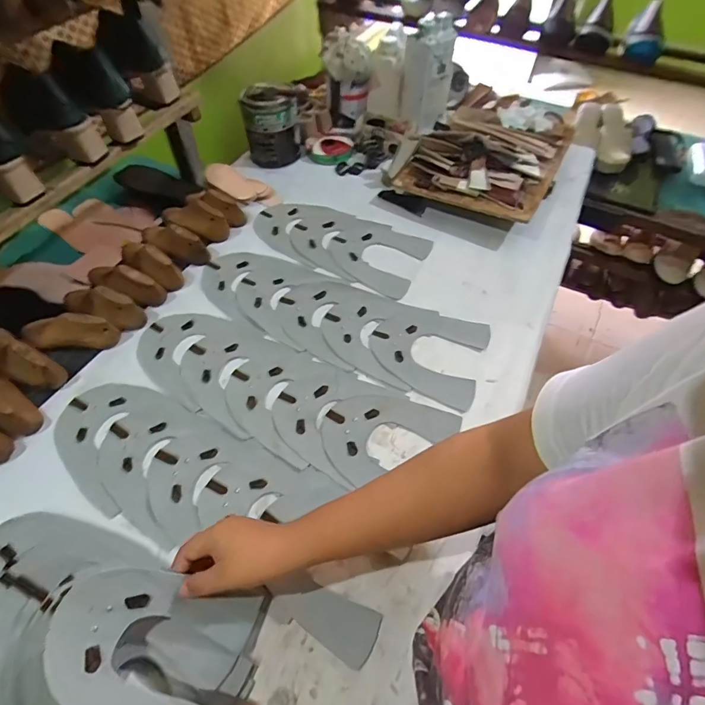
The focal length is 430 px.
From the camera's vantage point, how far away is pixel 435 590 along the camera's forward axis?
0.449 metres

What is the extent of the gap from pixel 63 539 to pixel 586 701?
508 millimetres

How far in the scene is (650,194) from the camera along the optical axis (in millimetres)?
1086

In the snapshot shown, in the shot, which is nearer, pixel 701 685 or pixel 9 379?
pixel 701 685

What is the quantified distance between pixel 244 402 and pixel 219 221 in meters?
0.361

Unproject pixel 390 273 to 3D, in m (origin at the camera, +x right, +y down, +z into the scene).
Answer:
(0.064, -0.134, 0.723)

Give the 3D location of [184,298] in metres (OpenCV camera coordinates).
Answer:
(-0.269, -0.086, 0.684)

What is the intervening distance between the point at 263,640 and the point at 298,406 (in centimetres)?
26.1

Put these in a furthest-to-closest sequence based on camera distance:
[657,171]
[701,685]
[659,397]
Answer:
1. [657,171]
2. [659,397]
3. [701,685]

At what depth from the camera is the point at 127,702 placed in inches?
13.49

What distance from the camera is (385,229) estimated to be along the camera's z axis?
0.788 metres

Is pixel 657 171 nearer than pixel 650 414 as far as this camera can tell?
No

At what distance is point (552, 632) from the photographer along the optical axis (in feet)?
0.603

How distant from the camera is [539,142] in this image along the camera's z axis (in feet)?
2.785

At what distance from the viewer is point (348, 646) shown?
424mm

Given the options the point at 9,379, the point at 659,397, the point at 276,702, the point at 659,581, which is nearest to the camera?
the point at 659,581

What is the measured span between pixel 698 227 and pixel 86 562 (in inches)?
52.39

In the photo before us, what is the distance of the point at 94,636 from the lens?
373 millimetres

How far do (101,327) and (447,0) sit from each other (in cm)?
109.1

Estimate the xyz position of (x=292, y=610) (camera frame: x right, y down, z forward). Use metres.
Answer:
(-0.062, 0.266, 0.440)

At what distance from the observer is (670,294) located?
1.214 metres

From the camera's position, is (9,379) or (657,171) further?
(657,171)

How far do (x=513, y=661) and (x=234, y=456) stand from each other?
40.7 centimetres
